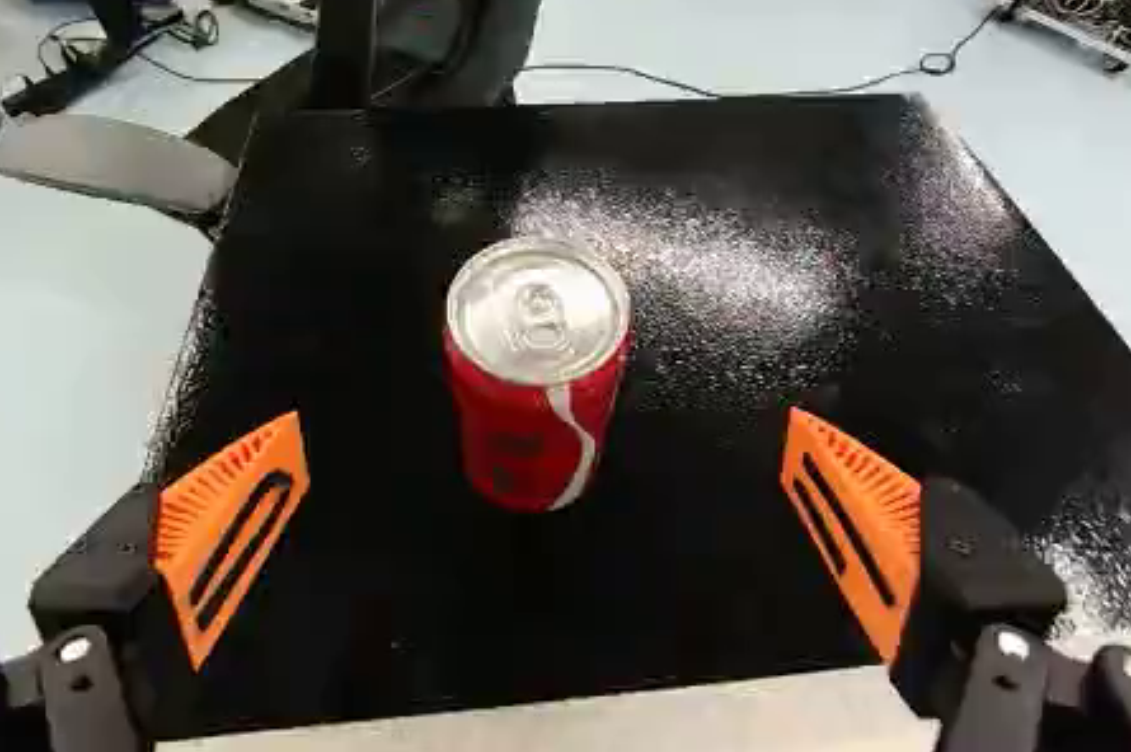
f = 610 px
What does the red can measure across, in centimeters? Format: JSON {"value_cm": 5.2}
How far is the red can from where the picture was taken, in centimeters? Format: JSON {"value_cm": 18.6}
